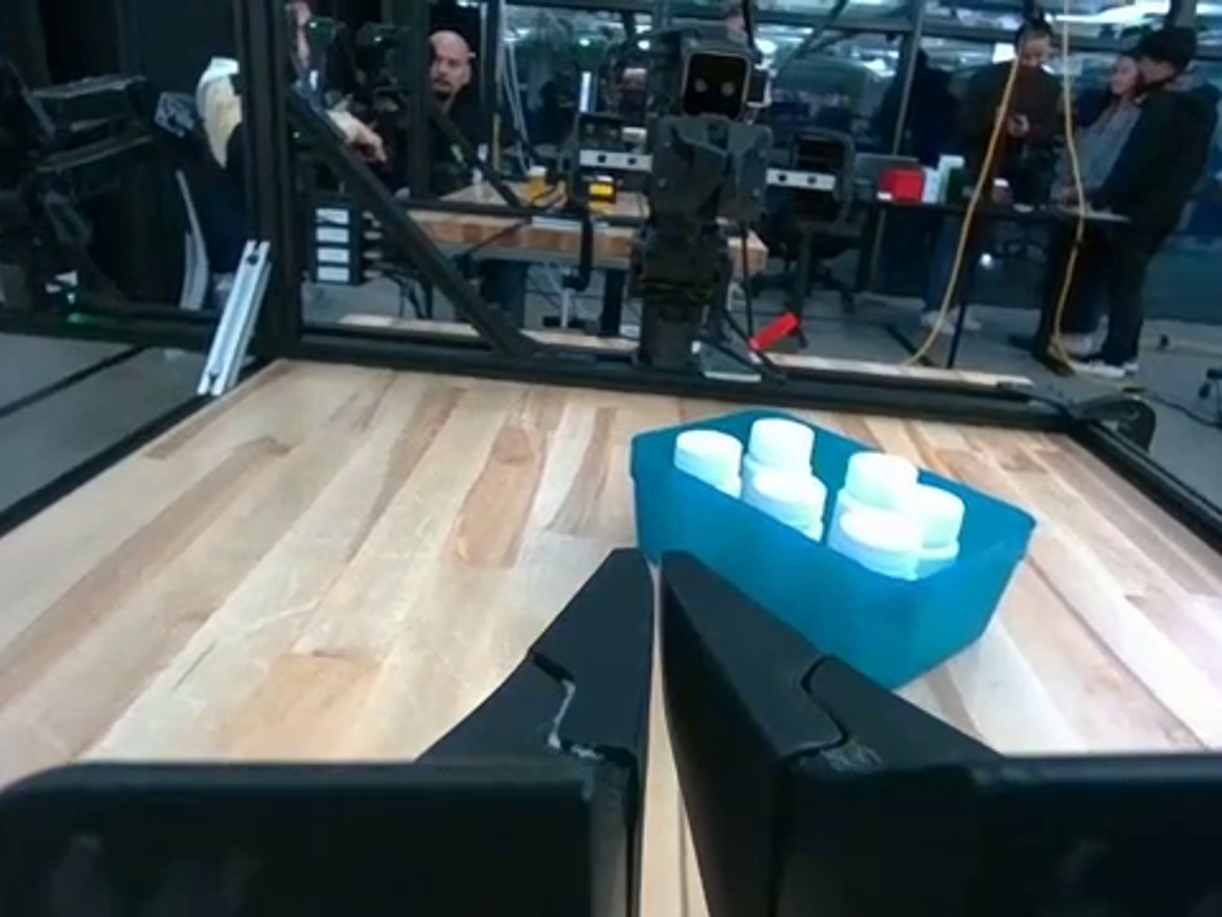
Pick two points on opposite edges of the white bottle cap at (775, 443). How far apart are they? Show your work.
Physical size ~ 3.6 cm
Endpoints: (749, 439), (812, 450)
Size in pixels = sqrt((812 - 749)**2 + (450 - 439)**2) = 64 px
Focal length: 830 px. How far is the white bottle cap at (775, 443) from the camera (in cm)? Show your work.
Depth = focal length * physical size / size in pixels = 830 * 3.6 / 64 = 46.7 cm
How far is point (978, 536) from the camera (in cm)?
41.7
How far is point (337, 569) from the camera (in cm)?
44.0
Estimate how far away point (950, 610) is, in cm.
37.5
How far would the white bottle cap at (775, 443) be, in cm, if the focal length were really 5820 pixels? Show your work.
Depth = focal length * physical size / size in pixels = 5820 * 3.6 / 64 = 327.4 cm
